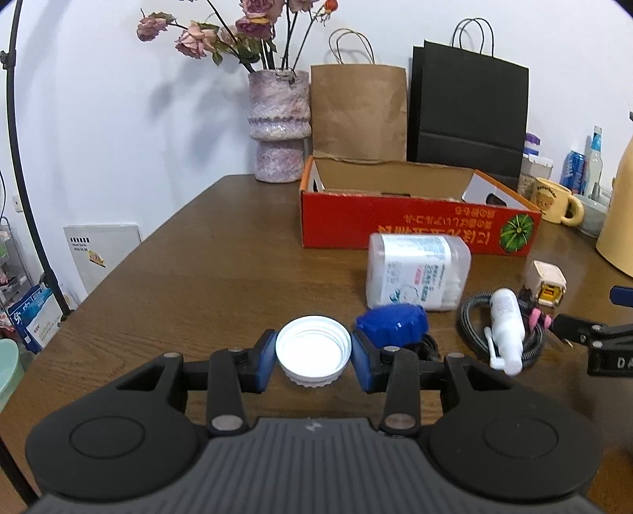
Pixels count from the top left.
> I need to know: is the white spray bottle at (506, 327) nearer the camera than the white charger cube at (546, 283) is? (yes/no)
Yes
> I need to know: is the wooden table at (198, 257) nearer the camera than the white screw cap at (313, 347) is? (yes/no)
No
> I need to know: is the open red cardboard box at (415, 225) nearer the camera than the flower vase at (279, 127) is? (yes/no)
Yes
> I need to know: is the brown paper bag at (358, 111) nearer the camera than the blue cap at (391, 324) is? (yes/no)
No
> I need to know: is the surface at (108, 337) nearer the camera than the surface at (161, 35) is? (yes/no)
Yes
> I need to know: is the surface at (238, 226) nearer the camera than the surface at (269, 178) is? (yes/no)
Yes
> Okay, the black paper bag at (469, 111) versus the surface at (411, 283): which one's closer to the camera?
The closer one is the surface at (411, 283).
